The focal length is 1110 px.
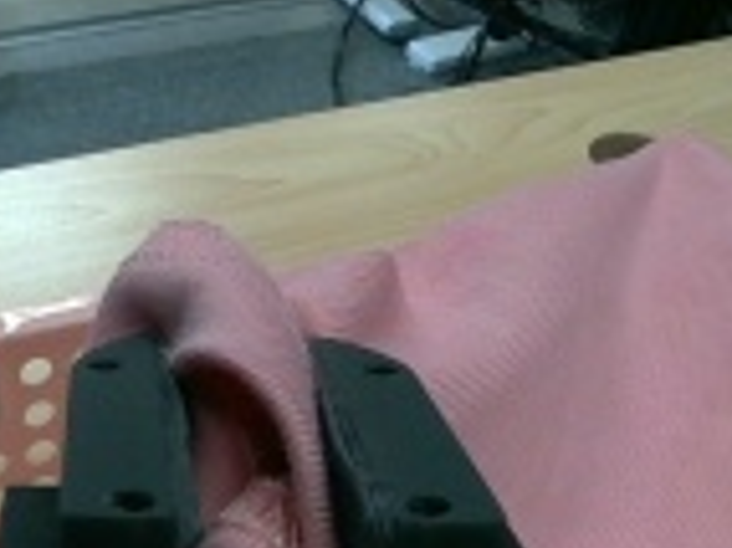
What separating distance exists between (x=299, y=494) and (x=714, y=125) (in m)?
0.548

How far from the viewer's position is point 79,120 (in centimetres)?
163.8

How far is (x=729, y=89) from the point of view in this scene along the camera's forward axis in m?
0.632

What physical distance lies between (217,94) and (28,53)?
0.316m

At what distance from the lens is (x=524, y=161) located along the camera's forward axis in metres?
0.548

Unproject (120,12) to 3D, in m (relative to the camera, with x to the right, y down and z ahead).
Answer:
(-0.422, -0.448, 1.889)

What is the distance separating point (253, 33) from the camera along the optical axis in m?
1.922

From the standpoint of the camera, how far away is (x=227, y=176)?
498 mm

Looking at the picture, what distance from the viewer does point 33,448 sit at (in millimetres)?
304

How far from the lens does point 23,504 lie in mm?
84

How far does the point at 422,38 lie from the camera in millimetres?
1895

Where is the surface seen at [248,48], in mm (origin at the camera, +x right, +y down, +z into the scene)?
(-203, -376, 1889)

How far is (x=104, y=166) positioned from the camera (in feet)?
1.601

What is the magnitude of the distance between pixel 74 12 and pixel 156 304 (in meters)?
1.872

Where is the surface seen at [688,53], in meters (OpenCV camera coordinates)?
(0.169, -0.118, 0.660)
